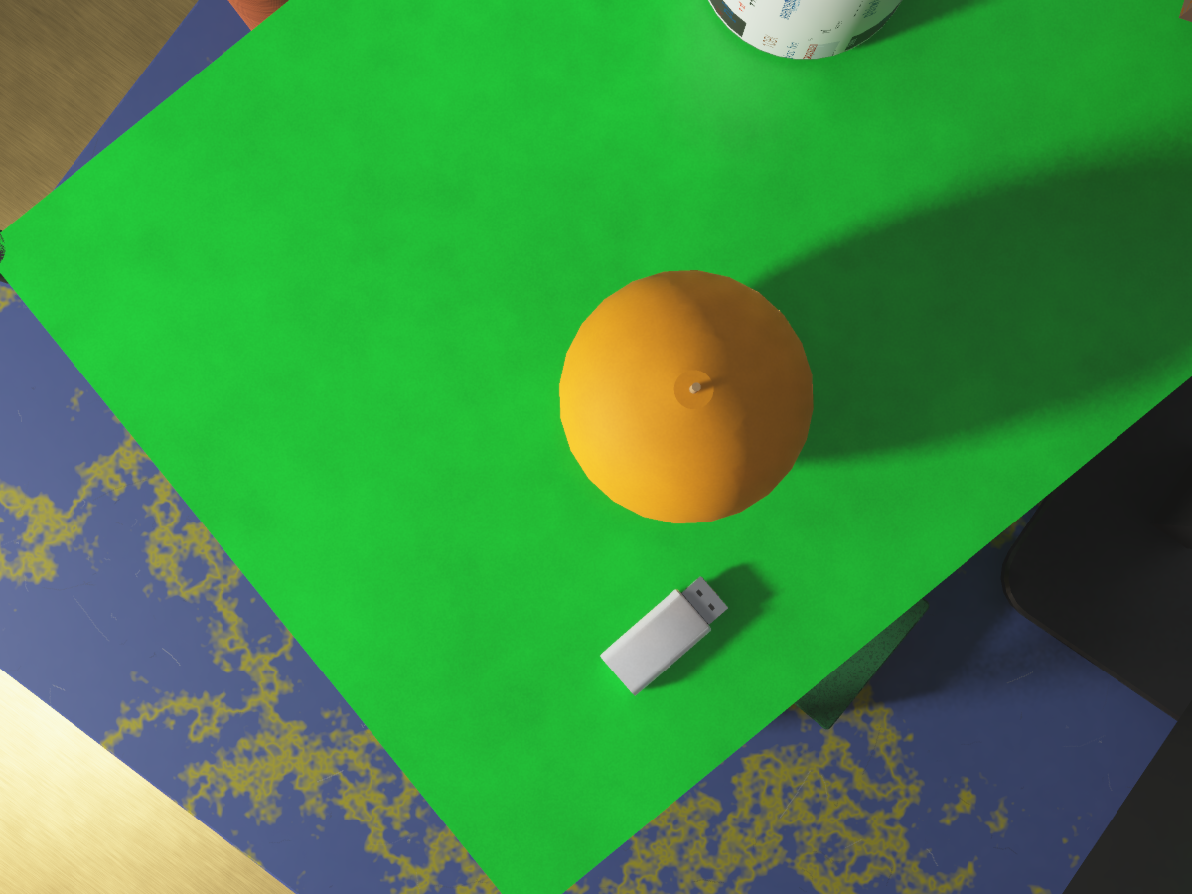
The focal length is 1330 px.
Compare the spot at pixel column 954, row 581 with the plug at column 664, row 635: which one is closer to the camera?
plug at column 664, row 635
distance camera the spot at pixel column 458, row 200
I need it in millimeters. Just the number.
457
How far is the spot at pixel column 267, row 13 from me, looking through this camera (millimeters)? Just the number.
681
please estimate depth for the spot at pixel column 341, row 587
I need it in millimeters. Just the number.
454
